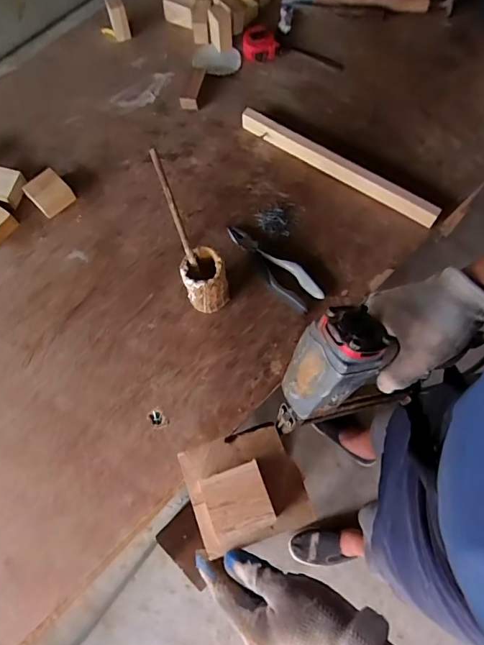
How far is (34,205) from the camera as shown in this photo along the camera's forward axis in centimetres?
73.9

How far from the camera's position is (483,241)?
4.596 feet

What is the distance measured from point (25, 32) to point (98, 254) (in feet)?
4.748

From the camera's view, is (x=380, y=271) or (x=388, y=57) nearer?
(x=380, y=271)

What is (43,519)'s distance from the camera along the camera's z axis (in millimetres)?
556

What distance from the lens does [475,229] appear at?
1367 millimetres

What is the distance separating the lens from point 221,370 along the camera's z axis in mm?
640

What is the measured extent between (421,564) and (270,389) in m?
0.292

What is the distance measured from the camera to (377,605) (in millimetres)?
1153

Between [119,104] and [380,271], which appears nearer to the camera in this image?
[380,271]

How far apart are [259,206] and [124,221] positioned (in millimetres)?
236

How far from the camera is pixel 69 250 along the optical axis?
0.716 m

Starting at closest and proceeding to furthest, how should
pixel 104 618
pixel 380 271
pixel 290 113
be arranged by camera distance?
pixel 380 271 < pixel 290 113 < pixel 104 618

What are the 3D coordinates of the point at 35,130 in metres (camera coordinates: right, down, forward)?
(-0.387, -0.356, 0.810)

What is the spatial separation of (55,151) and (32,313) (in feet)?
1.085

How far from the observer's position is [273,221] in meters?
0.725

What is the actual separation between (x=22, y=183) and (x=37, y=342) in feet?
0.924

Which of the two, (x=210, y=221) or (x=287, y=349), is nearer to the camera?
(x=287, y=349)

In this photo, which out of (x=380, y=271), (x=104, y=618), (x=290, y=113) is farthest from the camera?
(x=104, y=618)

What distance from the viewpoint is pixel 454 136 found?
2.457 ft

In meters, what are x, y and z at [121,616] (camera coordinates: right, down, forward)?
(-0.339, 0.827, 1.108)

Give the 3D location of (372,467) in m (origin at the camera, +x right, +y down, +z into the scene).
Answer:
(0.385, 0.433, 1.215)

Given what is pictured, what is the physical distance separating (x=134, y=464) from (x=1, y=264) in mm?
401
